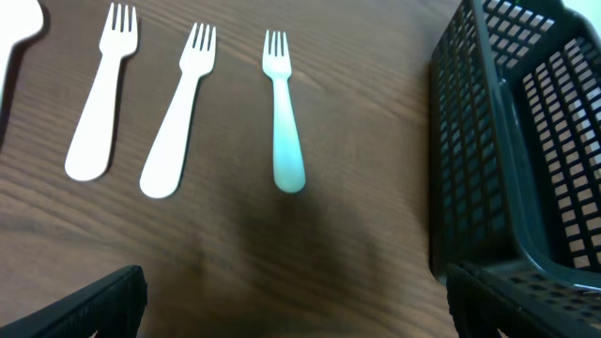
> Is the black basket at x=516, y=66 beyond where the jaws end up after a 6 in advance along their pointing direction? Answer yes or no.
yes
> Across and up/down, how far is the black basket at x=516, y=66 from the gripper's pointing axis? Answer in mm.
It's 237 mm to the right and 28 mm up in the gripper's frame.
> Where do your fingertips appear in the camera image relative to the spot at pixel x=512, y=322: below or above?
In the camera image, the fingertips are above the spot at pixel x=512, y=322.
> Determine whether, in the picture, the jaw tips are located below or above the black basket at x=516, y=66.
In the picture, the jaw tips are below the black basket at x=516, y=66.
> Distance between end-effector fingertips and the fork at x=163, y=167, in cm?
14.1 cm away.
